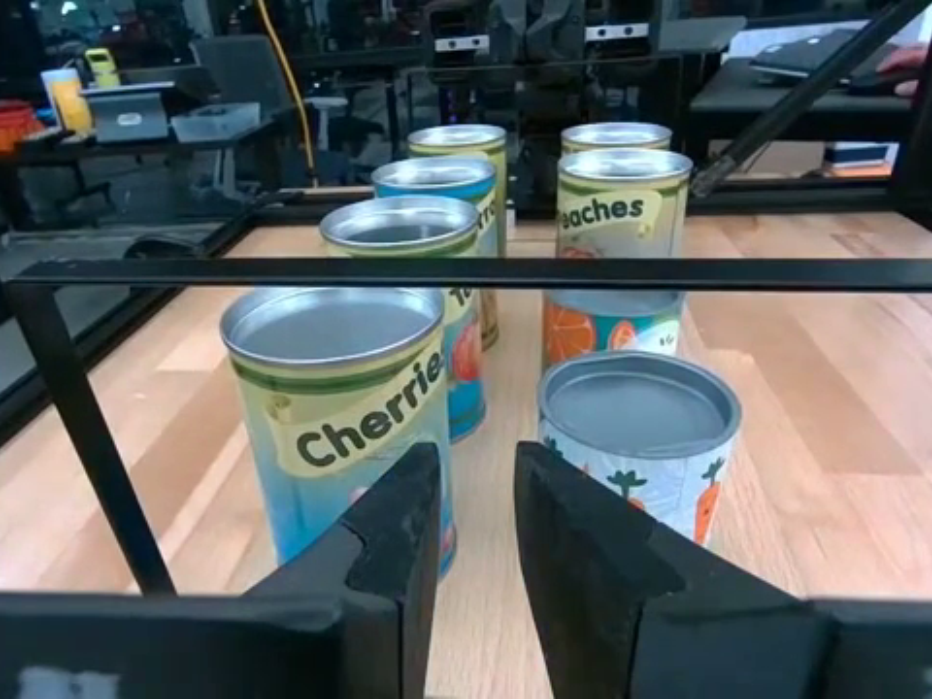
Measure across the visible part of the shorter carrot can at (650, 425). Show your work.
Actual span ≈ 6.7 cm
Edge pixels: (556, 367), (725, 471)
Apparent span = √((725 − 556)² + (471 − 367)²) = 198 px
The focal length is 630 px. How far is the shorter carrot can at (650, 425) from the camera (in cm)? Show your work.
Depth = focal length × actual span / apparent span = 630 × 6.7 / 198 = 21.3 cm
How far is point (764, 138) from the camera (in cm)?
64.5
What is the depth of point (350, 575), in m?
0.06
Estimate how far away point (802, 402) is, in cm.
39.9
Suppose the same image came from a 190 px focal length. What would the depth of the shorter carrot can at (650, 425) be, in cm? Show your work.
Depth = focal length × actual span / apparent span = 190 × 6.7 / 198 = 6.4 cm
